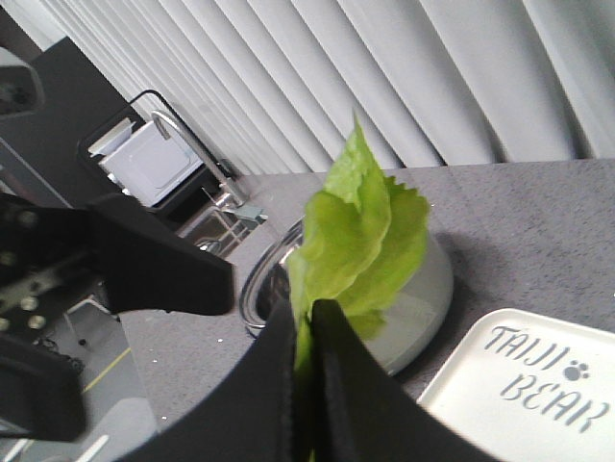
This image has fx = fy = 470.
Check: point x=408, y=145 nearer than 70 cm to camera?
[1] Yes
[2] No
2

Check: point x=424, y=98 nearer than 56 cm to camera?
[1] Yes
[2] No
2

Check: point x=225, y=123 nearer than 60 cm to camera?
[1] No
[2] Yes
1

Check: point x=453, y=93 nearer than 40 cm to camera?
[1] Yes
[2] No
2

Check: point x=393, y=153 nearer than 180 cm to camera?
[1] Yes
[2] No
1

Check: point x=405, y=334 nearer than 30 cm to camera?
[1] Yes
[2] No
2

